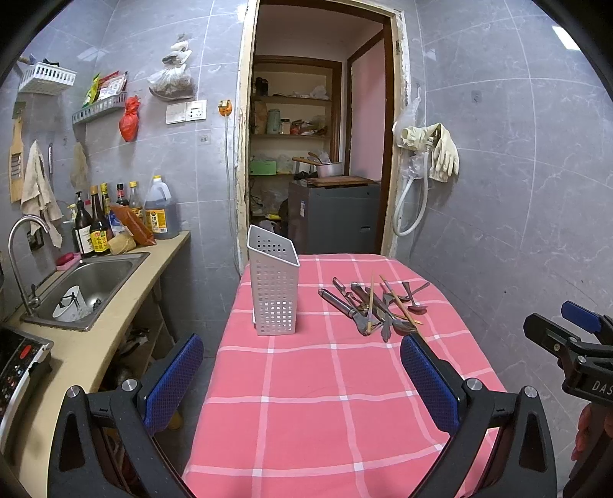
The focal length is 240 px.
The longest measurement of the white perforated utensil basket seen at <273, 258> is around 7.4 inches.
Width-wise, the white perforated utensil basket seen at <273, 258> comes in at 2.8 inches.
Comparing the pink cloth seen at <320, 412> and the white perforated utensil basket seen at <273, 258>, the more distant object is the white perforated utensil basket.
